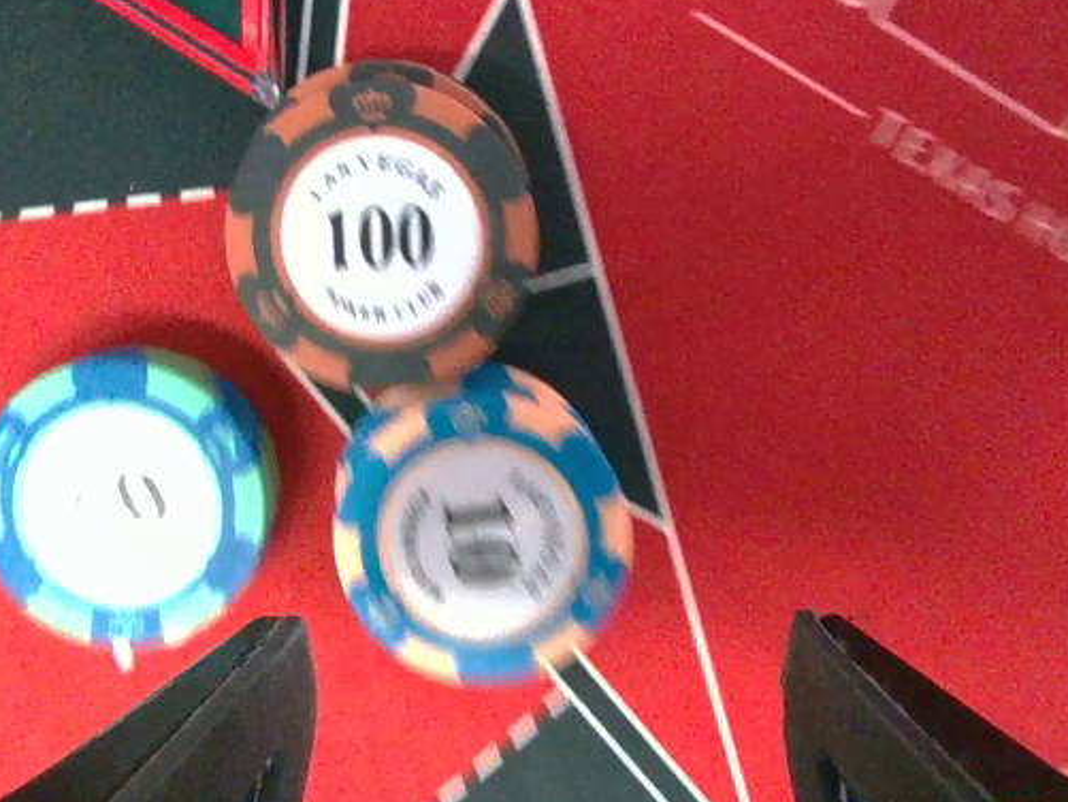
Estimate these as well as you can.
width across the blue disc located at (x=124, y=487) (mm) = 41
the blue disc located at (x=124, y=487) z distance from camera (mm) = 112
